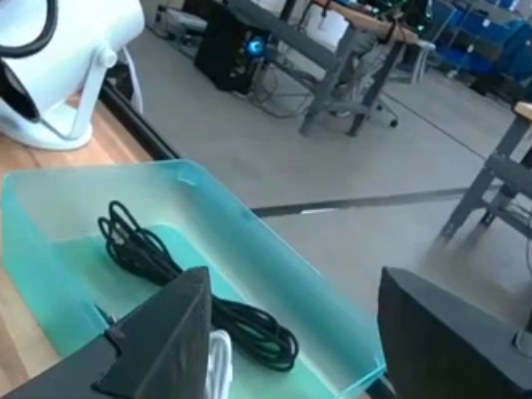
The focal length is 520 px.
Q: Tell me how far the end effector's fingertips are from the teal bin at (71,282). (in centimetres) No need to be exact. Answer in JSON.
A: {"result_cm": 23}
